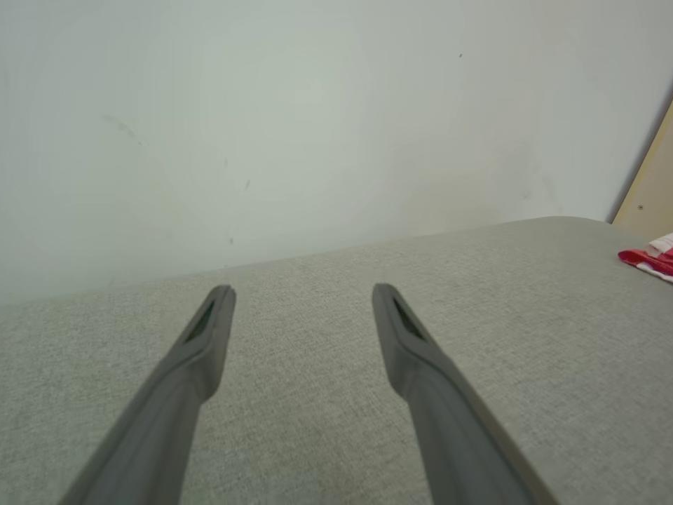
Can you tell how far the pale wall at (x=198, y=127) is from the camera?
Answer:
About 44.0 centimeters.
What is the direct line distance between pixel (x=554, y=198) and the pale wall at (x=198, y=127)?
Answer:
About 81.6 centimeters.
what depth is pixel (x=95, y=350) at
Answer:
About 16.6 centimeters.
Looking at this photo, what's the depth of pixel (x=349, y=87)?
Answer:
About 54.0 centimeters.
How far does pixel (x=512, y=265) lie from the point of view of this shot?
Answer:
About 34.6 centimeters.
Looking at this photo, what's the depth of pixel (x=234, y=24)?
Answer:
About 41.9 centimeters.
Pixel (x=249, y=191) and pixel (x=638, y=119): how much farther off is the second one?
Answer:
About 36.4 centimeters.
